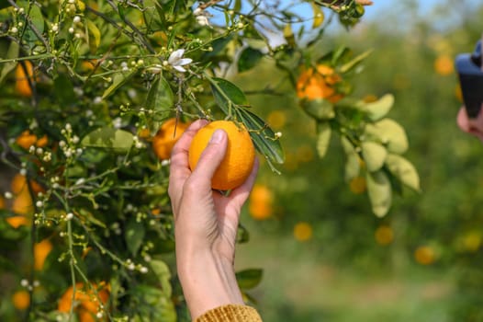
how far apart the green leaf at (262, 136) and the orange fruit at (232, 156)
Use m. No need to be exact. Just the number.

0.04

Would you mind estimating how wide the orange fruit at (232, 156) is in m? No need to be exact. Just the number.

0.08

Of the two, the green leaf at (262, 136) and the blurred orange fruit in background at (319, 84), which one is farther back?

blurred orange fruit in background

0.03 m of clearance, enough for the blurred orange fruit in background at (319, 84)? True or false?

false

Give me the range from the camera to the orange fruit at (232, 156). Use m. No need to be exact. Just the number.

1.16

